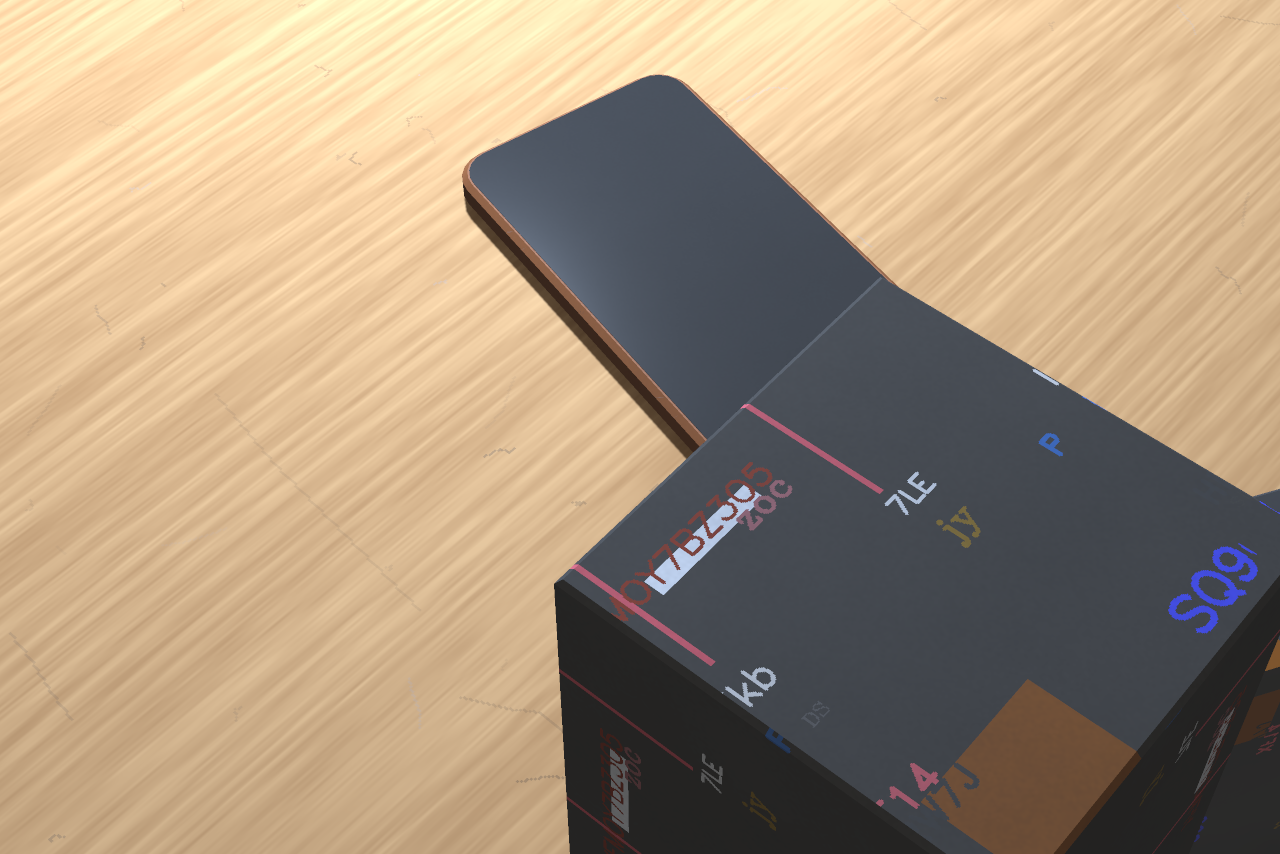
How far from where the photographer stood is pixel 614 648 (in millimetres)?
263

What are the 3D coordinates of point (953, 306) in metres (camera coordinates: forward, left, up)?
(0.557, -0.081, 0.031)

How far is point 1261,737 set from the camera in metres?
0.394

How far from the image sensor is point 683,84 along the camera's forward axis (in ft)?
1.961

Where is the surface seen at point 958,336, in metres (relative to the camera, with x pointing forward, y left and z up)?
(0.287, -0.042, 0.012)

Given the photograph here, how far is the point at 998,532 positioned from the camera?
26.7 cm

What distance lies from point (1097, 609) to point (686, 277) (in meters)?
0.302

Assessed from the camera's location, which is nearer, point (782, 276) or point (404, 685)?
point (404, 685)

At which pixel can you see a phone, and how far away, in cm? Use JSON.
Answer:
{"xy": [670, 246], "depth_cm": 55.9}

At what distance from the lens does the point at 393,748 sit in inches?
18.72

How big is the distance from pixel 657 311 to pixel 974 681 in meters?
0.300

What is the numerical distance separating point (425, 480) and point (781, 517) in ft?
0.864

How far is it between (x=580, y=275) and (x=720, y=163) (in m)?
0.055

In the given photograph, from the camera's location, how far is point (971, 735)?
248 mm

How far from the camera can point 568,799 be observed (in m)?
0.304

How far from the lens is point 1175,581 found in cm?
26.2

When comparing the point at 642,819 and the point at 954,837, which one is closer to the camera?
the point at 954,837

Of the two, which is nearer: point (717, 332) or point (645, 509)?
point (645, 509)
